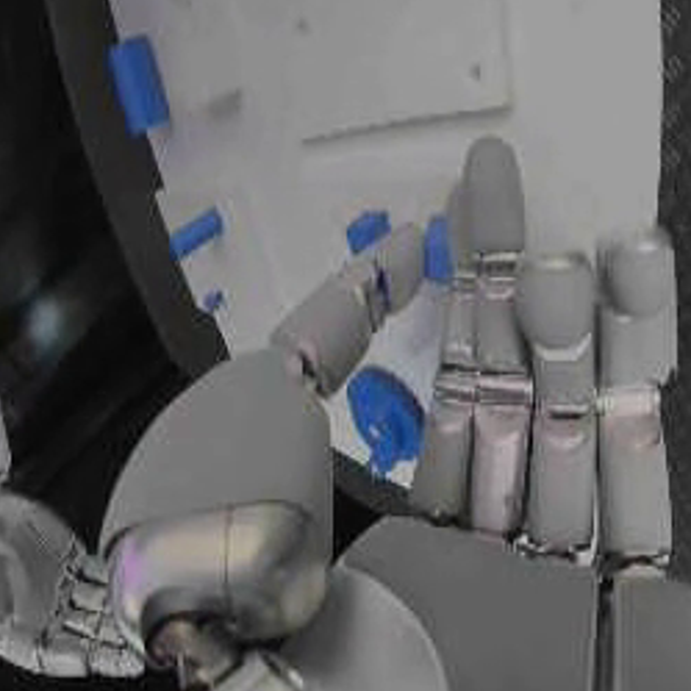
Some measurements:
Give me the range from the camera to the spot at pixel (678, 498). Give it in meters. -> 0.135 m.
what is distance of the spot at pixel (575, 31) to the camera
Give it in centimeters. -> 8.4 cm.
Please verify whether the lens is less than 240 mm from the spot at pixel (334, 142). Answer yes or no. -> Yes.
